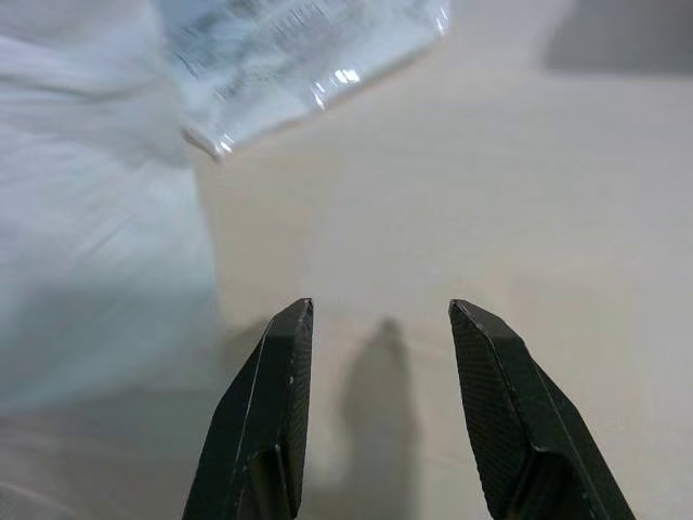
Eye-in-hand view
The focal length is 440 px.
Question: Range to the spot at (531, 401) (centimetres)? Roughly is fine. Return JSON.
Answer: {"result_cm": 7}

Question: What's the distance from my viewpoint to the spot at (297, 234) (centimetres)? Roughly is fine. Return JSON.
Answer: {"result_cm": 17}

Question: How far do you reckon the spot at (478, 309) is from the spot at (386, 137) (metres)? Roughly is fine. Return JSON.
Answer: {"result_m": 0.12}

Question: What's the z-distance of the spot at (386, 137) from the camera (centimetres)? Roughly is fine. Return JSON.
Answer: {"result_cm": 20}

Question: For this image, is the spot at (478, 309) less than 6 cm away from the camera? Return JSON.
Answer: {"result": false}

